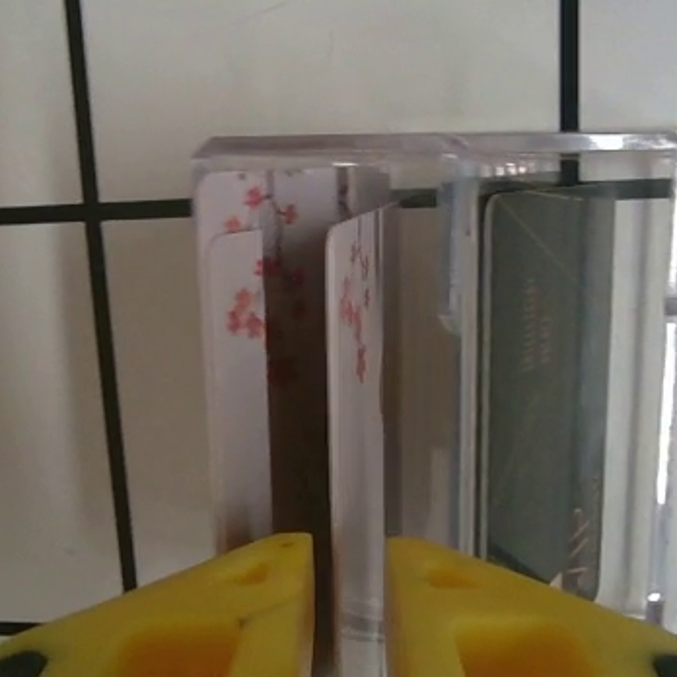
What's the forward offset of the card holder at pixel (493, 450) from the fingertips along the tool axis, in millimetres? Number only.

21

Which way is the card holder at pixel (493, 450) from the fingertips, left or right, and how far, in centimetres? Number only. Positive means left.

-2.1

